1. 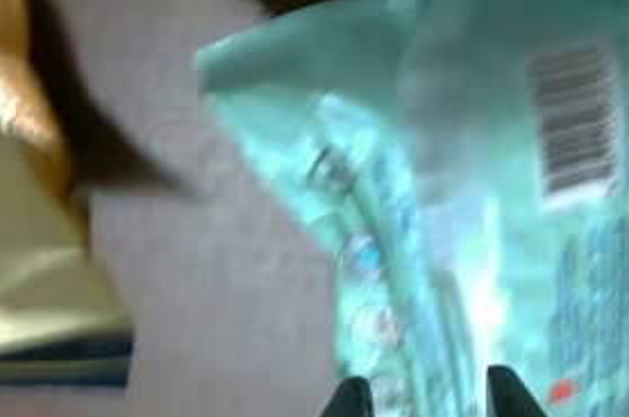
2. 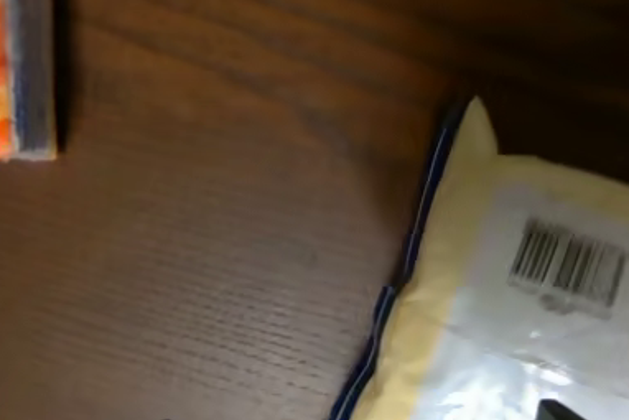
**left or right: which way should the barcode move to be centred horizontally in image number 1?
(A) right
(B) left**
(B)

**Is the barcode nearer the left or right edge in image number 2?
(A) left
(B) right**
(B)

